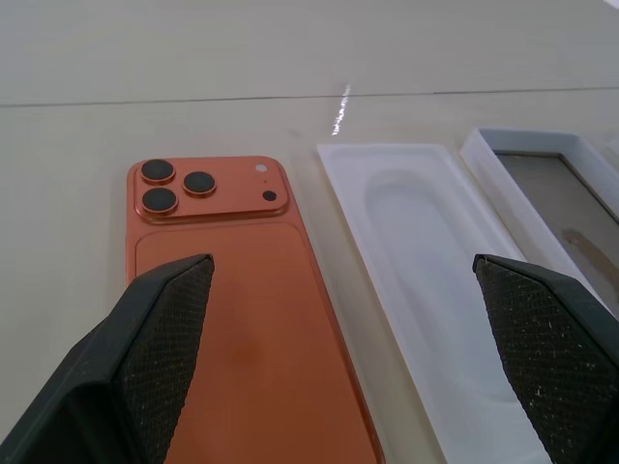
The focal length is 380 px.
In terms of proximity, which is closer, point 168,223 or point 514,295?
point 514,295

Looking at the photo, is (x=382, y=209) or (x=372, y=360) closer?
(x=372, y=360)

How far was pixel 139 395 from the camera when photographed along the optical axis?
2.38 inches

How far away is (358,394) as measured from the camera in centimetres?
13.4

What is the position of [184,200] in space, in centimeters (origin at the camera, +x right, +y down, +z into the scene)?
(-5.8, -1.5, 17.6)

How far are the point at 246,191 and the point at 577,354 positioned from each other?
15.2 cm

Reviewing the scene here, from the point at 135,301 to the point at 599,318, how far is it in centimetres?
8.2

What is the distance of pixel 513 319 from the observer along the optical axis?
3.30 inches

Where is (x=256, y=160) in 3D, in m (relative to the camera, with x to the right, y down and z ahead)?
(-0.028, -0.039, 0.204)

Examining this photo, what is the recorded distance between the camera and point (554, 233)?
228 mm

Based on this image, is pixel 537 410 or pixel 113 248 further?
pixel 113 248

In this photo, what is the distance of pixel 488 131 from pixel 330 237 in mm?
150

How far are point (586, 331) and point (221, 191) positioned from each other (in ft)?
0.509

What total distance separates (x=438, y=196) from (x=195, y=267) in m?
0.181

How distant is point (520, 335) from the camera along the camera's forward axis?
81mm

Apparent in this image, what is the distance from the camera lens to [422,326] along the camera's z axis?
0.173 m

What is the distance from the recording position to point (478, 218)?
22.8cm

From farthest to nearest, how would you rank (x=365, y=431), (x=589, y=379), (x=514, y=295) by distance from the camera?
(x=365, y=431) > (x=514, y=295) > (x=589, y=379)

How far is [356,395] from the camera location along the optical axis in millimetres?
133

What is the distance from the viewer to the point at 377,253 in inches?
7.78

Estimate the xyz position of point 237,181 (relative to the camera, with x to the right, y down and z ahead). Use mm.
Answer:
(-36, -26, 191)

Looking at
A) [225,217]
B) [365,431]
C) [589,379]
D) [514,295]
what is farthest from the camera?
[225,217]

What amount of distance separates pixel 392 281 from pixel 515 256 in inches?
3.11
